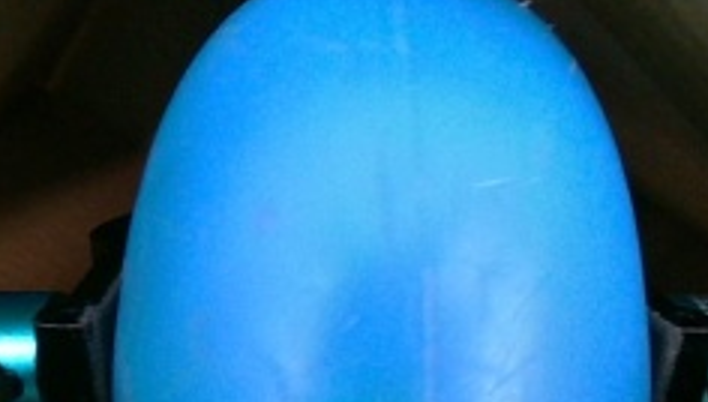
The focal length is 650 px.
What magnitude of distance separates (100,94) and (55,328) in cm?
13.9

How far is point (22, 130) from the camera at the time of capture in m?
0.168

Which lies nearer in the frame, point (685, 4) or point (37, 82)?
point (685, 4)

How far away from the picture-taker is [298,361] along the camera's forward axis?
0.195 ft

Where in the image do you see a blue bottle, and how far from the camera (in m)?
(379, 280), 0.061 m

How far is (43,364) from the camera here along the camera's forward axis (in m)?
0.075

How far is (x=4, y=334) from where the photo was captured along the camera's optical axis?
0.248 feet

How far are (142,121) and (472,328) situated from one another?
16.6 cm

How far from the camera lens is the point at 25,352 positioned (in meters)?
0.075

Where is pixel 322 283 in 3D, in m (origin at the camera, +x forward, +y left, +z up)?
(0.061, 0.003, -0.008)

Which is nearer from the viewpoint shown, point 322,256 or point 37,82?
point 322,256

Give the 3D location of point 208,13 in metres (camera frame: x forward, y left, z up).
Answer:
(0.195, 0.044, 0.056)

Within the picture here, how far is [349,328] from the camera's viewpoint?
60 mm

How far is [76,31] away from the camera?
0.188 metres

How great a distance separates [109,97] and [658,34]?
0.542 ft

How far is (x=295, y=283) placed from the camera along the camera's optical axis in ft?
0.201

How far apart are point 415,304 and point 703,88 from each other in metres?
0.044
